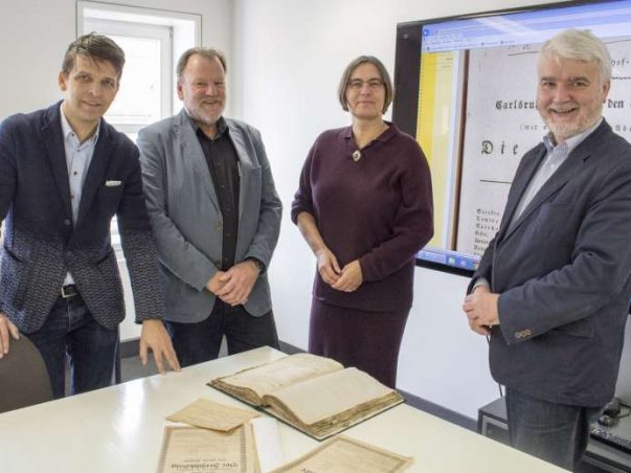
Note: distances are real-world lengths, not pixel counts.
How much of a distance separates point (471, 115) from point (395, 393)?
1.63 meters

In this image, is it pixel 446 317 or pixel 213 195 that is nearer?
pixel 213 195

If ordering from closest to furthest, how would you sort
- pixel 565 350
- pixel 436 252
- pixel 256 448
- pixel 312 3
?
1. pixel 256 448
2. pixel 565 350
3. pixel 436 252
4. pixel 312 3

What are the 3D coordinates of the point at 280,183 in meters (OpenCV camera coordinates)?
(-0.23, -0.35, 4.08)

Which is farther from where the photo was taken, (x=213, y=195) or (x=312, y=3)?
(x=312, y=3)

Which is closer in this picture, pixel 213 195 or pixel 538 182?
pixel 538 182

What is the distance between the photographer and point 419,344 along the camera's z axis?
323 cm

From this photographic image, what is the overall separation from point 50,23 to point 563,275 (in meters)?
3.17

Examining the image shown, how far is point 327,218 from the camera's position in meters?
2.26

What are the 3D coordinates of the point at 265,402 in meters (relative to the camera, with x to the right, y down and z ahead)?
(-0.12, 0.39, 1.43)

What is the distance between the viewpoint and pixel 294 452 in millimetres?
1263

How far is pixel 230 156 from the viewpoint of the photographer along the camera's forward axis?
7.29ft

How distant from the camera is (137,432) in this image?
133 cm

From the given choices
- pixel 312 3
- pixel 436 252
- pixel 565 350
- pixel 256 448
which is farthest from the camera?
pixel 312 3

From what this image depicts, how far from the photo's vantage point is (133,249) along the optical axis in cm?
192

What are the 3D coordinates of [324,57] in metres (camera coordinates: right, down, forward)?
(0.06, -1.06, 3.63)

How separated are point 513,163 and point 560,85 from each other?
1066 millimetres

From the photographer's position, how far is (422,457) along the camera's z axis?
1.26 metres

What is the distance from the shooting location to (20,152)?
5.85 ft

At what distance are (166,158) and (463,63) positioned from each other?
56.4 inches

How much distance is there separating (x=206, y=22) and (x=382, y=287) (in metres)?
2.73

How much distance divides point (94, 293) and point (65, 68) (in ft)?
2.22

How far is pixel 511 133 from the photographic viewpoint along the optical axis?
103 inches
